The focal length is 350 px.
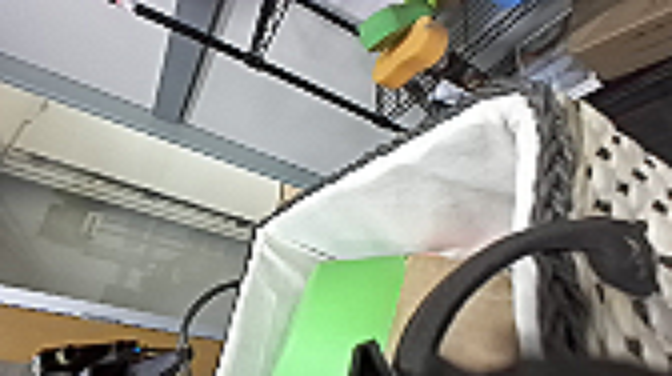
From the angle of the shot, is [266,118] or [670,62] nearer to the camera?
[670,62]

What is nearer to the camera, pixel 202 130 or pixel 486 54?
pixel 486 54

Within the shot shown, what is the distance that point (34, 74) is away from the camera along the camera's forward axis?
1526mm

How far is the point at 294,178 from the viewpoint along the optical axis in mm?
2022

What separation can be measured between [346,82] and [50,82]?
1.33 m

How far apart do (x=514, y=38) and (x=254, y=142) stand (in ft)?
4.11

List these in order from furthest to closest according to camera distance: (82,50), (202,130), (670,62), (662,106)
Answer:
(202,130) → (82,50) → (662,106) → (670,62)

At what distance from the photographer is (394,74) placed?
0.95m

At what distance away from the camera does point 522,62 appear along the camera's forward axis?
1066mm

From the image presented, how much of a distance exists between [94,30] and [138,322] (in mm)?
1113

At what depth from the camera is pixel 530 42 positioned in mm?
1064

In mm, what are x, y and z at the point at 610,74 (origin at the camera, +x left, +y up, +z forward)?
(-683, 282, 834)

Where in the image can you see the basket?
[442,190]

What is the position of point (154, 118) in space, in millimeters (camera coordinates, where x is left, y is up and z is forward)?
(846, 359, 1710)

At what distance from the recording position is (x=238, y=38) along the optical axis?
4.243ft

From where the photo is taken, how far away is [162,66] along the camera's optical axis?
4.708 feet

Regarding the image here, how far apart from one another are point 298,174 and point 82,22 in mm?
1192

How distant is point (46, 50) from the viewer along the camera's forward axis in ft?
4.70
